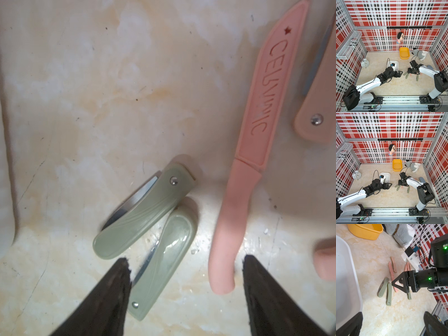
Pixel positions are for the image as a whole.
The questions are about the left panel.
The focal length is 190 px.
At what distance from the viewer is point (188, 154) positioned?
0.129 meters

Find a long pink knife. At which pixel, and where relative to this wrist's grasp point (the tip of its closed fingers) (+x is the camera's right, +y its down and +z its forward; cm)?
(253, 131), offset (4.5, -7.0, 1.5)

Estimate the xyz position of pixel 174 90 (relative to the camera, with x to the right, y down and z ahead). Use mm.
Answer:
(5, -49, 125)

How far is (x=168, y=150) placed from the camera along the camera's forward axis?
0.134 meters

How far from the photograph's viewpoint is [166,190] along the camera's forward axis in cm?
13.5

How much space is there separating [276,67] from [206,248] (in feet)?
0.388

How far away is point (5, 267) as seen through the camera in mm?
208

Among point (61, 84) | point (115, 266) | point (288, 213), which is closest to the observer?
point (115, 266)

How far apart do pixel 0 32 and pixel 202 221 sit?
21.1 centimetres

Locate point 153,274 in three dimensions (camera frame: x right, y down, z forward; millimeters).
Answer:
(-10, 78, 150)

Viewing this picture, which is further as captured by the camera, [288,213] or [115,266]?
[288,213]

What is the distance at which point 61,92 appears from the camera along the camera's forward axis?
0.152 metres

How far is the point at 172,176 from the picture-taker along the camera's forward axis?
0.132 meters

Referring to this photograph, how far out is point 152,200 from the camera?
5.46 inches

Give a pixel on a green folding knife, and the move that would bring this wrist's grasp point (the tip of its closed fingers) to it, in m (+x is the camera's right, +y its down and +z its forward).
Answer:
[166, 255], offset (-0.009, 0.011, 0.046)

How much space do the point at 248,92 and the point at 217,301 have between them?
5.50 inches

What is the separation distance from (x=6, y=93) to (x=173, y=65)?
0.146 metres

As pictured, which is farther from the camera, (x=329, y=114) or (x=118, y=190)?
(x=118, y=190)

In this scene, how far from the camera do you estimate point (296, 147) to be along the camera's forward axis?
107mm
